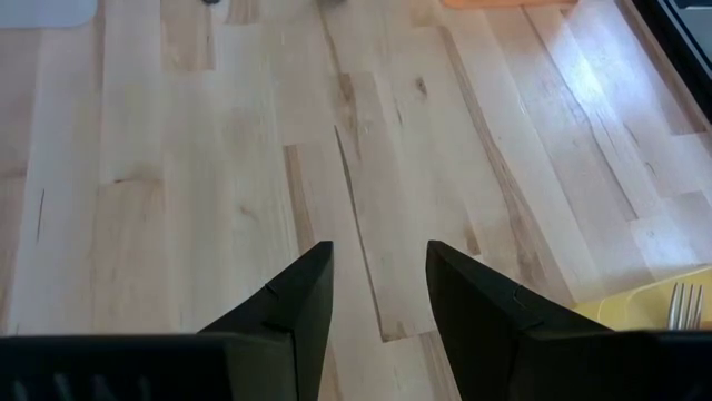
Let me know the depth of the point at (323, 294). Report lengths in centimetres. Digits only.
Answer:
8.2
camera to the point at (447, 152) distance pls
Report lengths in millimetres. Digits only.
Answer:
299
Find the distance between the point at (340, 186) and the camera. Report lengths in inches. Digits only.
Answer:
10.9
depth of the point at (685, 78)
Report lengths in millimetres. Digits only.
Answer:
362
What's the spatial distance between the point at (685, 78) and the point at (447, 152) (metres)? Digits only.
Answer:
0.277
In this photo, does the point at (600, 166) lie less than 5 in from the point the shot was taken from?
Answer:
No.
